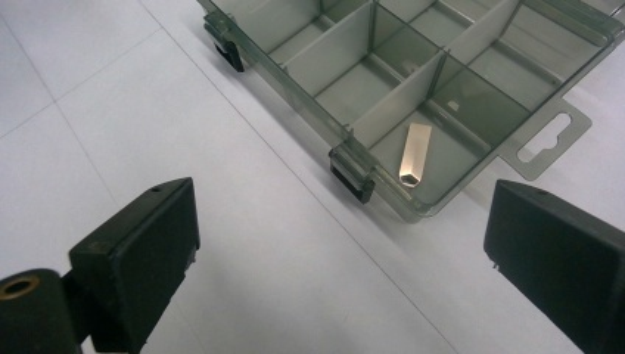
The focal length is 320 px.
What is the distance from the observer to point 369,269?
16.1 cm

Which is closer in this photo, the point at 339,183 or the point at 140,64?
the point at 339,183

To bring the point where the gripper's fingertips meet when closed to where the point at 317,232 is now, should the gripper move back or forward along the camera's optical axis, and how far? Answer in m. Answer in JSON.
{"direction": "forward", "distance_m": 0.058}

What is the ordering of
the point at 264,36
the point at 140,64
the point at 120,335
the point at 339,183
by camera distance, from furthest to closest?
1. the point at 140,64
2. the point at 264,36
3. the point at 339,183
4. the point at 120,335

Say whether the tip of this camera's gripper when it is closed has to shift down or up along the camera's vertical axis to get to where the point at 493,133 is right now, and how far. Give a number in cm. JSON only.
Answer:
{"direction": "up", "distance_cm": 2.9}

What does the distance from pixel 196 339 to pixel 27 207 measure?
13.9cm

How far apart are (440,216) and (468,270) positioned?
0.029m

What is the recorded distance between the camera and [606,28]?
0.499 ft

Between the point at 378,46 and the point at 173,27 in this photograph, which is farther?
the point at 173,27

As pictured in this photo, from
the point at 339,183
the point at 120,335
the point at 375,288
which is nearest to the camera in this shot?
the point at 120,335

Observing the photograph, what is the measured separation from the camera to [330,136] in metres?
0.161

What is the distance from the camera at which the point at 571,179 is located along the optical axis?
16.5 centimetres

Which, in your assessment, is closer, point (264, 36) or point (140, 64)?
point (264, 36)

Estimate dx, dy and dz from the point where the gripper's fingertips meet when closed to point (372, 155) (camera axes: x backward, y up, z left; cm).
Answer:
(-2.3, 1.5, -1.7)

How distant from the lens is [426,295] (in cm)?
15.4

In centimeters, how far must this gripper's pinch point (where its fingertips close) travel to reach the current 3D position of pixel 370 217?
6.3

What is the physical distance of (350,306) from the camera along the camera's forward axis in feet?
0.513

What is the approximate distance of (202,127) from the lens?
0.202 meters

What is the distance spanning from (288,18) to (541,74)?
0.511 feet

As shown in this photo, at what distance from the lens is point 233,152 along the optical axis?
19.3 cm

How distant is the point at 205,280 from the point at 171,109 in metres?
0.113

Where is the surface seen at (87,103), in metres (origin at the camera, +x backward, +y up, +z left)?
(-0.219, 0.050, 0.155)

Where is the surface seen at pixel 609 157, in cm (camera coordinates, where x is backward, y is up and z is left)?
(-16.6, 1.0, -15.5)

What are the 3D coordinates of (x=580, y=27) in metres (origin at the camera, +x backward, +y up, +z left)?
(-0.162, 0.076, -0.137)

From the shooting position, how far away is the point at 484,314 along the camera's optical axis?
14.8cm

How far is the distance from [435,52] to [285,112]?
90 mm

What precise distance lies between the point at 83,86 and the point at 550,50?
0.307 meters
